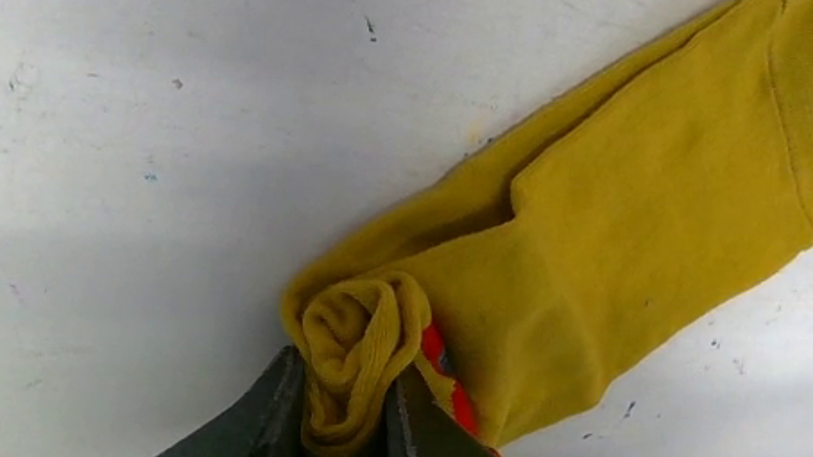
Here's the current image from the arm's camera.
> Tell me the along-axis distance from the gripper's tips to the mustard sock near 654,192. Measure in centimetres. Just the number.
4.1
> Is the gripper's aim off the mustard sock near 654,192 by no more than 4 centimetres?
no
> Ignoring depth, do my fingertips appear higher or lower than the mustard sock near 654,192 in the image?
lower
